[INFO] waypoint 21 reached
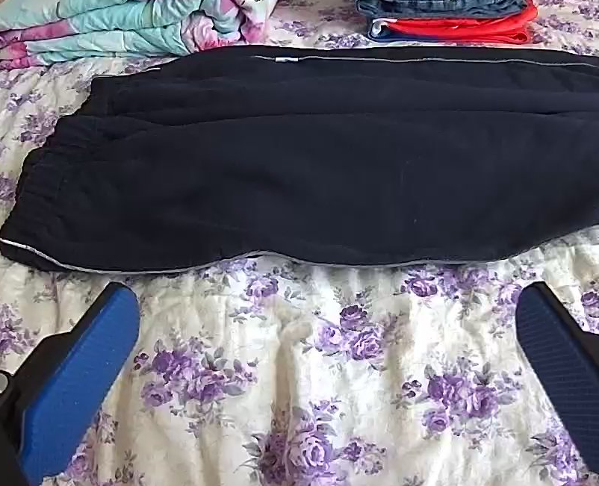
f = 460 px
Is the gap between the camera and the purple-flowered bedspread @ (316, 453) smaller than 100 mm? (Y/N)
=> N.
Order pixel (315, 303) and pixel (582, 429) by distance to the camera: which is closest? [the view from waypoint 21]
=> Pixel (582, 429).
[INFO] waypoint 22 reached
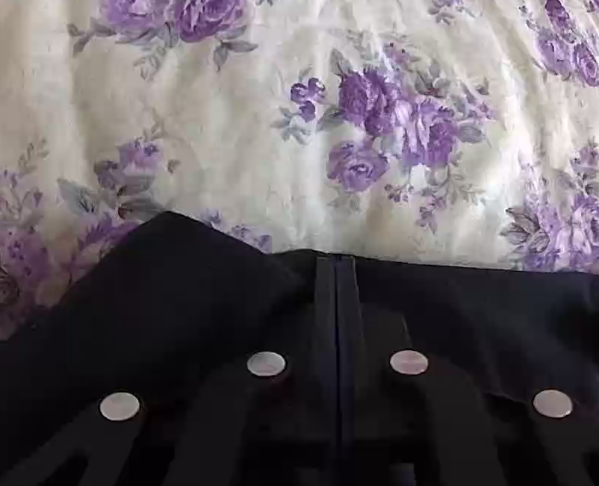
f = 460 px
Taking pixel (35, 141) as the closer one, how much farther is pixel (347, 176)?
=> About 25 mm.
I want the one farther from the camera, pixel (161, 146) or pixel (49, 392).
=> Pixel (161, 146).
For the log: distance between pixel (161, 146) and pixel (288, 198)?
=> About 35 mm.
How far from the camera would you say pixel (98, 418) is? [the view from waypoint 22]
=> About 70 mm.
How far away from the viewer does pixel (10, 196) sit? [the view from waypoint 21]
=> About 364 mm.
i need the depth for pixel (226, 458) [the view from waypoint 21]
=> About 210 mm.
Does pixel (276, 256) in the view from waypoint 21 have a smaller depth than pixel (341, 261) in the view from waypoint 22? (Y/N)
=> N.
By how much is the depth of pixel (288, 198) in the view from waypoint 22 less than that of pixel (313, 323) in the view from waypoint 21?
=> 149 mm.
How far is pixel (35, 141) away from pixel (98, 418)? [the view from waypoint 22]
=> About 67 mm.
